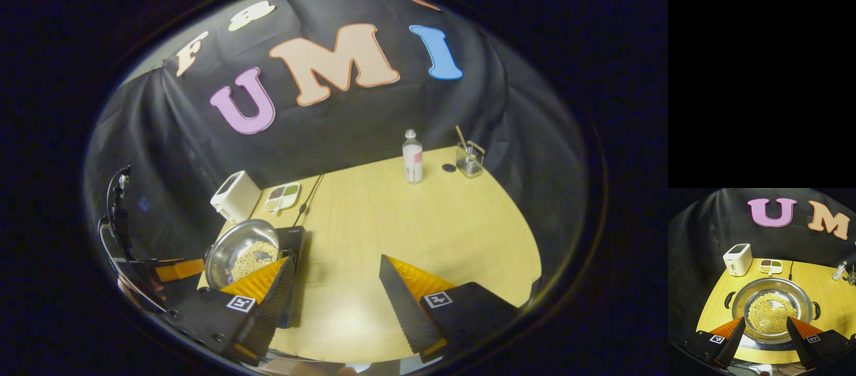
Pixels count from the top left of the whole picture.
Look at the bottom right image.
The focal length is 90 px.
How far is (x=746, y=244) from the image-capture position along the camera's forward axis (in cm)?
55.5

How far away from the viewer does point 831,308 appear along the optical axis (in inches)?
13.33

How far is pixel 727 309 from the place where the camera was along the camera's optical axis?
15.93 inches

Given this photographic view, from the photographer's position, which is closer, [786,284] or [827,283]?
[786,284]

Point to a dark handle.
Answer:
(726, 303)

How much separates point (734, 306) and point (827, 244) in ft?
2.308

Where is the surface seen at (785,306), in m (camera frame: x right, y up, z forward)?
(0.097, -0.117, 0.324)

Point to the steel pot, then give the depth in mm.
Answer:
(770, 310), 320 mm

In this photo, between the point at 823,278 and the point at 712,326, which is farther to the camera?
the point at 823,278

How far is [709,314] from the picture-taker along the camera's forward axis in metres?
0.380

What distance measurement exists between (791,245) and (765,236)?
7.52 inches

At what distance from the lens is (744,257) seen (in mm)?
488

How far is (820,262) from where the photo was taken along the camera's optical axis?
21.47 inches

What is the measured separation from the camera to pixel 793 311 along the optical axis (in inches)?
11.91

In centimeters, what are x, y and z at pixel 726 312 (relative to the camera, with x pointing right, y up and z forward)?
(-19.0, -18.6, 39.1)

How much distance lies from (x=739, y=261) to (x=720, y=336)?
0.451 m

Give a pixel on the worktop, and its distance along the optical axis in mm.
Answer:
(828, 297), 388 mm

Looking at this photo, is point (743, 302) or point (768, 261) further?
point (768, 261)

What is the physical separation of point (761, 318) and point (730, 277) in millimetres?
391

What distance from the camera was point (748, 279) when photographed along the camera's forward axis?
1.757 ft
